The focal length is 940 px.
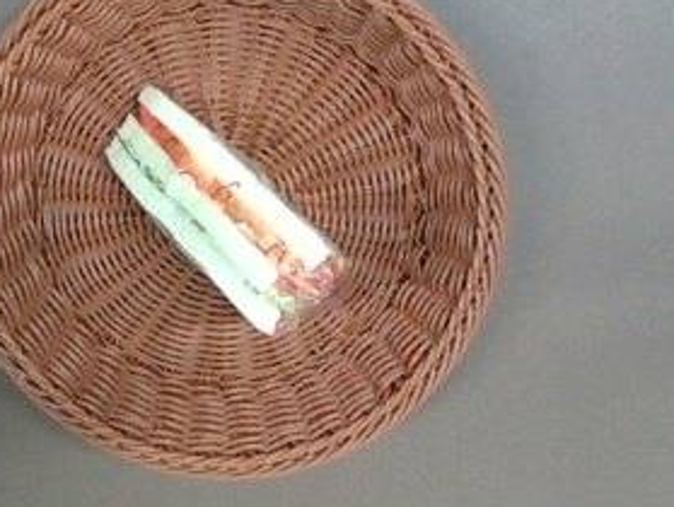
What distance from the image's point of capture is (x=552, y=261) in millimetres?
568

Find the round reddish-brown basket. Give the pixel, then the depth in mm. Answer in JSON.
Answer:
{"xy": [44, 97], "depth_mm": 495}

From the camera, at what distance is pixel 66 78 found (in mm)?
499

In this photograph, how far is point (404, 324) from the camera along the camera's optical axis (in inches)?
21.16

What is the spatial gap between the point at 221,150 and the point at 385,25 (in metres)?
0.11

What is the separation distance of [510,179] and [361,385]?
5.80 inches

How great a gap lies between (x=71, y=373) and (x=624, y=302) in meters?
0.33

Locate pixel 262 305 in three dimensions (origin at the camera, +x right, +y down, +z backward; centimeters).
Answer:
(-3.5, 2.3, -42.6)

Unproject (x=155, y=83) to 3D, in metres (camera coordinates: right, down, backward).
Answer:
(-0.100, -0.094, -0.505)

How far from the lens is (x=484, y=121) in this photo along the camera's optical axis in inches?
19.23

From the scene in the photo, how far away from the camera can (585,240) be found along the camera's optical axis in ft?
1.86

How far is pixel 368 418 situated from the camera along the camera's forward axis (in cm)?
52.1

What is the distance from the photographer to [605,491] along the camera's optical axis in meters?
0.60

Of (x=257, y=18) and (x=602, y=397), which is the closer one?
(x=257, y=18)

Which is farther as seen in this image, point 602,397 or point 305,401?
point 602,397

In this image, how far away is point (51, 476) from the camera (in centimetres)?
56.7

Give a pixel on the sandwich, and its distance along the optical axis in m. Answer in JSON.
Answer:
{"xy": [221, 211], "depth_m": 0.446}

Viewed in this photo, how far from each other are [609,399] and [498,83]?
205 millimetres

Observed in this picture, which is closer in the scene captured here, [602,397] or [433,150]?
[433,150]
